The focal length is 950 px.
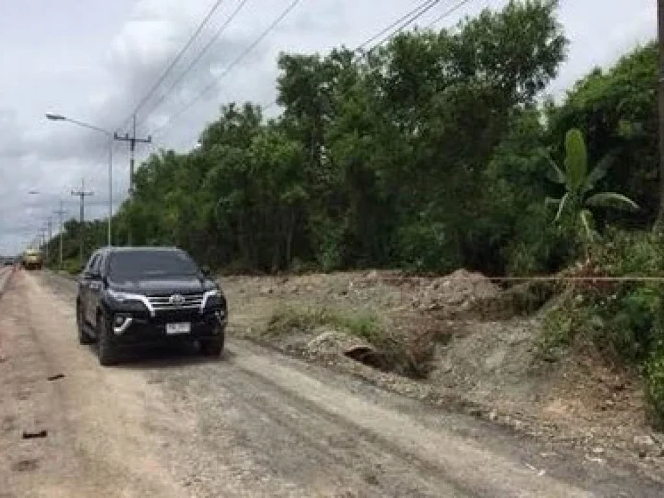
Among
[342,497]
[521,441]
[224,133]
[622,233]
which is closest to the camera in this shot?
[342,497]

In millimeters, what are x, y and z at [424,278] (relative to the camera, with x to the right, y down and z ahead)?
(2414, 771, 24703)

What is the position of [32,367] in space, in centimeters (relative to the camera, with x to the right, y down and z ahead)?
(-454, 180, 1433)

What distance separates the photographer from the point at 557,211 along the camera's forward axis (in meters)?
21.4

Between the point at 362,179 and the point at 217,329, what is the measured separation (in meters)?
19.5

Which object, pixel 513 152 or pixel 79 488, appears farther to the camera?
pixel 513 152

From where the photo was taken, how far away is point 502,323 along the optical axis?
16703 millimetres

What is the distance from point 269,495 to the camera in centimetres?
688

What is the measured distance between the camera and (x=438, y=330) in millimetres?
16859

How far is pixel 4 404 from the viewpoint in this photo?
36.6ft

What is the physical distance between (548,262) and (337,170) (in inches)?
690

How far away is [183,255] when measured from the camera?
16.2 meters

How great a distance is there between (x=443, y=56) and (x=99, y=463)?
61.4 ft

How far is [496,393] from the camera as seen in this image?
1350 centimetres

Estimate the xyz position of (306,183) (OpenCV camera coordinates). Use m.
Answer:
(-1.08, -2.74, 39.72)

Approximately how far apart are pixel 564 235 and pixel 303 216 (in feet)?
73.2

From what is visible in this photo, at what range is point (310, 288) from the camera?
2820 cm

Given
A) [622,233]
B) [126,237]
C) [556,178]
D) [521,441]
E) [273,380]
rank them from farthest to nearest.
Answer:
[126,237], [556,178], [622,233], [273,380], [521,441]

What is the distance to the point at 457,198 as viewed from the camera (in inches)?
1014

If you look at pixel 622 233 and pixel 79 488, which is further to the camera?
pixel 622 233

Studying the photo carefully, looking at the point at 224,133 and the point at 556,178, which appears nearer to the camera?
the point at 556,178

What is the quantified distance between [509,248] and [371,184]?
10.2 meters

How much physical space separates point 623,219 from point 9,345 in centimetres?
1364
